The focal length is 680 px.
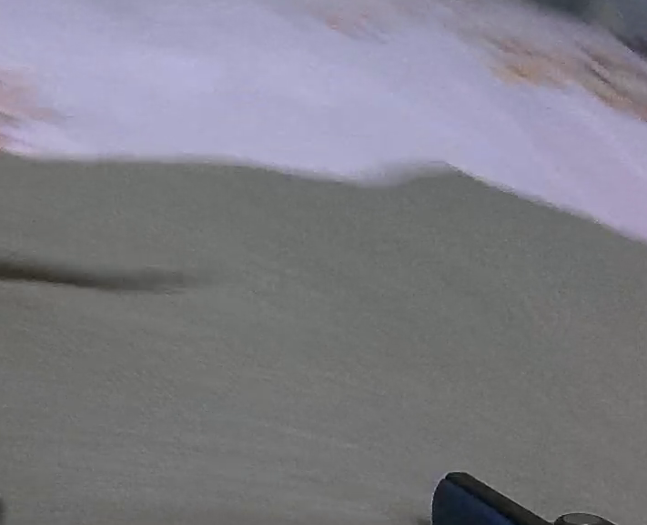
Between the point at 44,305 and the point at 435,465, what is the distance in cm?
13.4

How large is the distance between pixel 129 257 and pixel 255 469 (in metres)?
0.10

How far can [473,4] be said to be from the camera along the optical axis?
111.7 cm

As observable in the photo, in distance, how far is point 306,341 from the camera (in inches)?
8.96

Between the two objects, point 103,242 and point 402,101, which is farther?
point 402,101

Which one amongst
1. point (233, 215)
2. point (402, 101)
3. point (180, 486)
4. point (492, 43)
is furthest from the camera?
point (492, 43)

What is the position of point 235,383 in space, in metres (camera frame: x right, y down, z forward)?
(-0.026, 0.036, 0.203)

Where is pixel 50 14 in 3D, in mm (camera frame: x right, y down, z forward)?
(-254, -246, 594)

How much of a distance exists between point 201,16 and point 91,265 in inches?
18.68

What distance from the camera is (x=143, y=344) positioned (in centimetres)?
20.8

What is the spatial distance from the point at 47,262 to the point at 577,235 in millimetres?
255

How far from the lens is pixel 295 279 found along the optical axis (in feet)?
0.84

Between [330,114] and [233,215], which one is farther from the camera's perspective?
[330,114]

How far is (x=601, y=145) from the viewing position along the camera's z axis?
54.3 cm

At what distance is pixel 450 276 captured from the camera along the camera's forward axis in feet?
0.92

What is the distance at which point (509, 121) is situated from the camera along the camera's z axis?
0.53 meters

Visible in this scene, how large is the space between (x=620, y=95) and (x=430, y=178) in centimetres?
52.6

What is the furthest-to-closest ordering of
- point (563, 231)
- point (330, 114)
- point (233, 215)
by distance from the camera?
point (330, 114) → point (563, 231) → point (233, 215)

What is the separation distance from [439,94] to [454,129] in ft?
0.28

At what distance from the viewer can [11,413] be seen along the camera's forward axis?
171 mm

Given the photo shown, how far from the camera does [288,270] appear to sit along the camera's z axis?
0.26 metres

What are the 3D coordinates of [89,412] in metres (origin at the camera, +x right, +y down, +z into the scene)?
(-0.064, 0.042, 0.179)

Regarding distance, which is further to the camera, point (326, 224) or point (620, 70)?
point (620, 70)
